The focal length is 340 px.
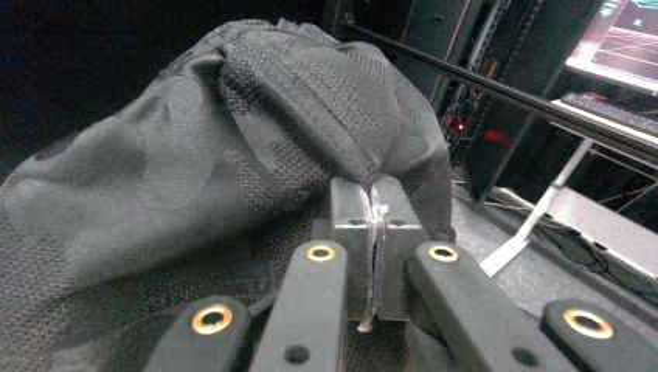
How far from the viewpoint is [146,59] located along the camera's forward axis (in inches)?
42.58

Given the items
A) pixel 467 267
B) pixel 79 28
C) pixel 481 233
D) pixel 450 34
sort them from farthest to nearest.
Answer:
pixel 481 233, pixel 450 34, pixel 79 28, pixel 467 267

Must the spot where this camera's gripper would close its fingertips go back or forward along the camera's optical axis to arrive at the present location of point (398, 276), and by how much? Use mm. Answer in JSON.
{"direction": "back", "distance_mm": 28}

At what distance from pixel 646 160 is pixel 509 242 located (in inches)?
36.41

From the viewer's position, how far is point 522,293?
4.643 feet

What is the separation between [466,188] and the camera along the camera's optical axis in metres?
2.044

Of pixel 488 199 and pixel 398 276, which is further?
pixel 488 199

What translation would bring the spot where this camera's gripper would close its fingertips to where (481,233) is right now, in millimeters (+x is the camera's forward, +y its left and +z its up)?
(1605, -781, -229)

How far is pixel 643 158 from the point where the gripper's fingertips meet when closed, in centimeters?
101.6

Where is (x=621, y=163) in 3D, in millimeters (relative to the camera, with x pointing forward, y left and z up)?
(1425, -1254, 100)

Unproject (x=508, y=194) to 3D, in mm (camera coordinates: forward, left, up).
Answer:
(2011, -1084, -46)

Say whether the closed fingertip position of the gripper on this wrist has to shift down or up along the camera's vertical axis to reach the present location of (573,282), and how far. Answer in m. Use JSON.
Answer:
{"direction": "down", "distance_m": 0.435}

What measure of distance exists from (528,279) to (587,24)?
1044 millimetres

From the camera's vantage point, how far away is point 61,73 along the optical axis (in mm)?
911

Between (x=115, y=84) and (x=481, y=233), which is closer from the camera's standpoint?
(x=115, y=84)

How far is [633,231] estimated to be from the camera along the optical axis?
1.283m

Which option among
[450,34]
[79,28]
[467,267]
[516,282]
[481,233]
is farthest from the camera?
[481,233]

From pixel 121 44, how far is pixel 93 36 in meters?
0.075

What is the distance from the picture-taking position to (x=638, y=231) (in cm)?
127.2

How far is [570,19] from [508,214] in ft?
3.319

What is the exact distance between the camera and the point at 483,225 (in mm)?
1780

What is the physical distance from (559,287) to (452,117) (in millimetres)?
1044

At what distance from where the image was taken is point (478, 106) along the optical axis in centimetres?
188.8

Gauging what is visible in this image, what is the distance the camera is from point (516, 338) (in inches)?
2.01

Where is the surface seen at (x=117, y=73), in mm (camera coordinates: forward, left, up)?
(1023, 644, 347)

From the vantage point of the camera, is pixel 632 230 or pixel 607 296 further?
pixel 607 296

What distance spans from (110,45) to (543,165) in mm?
2006
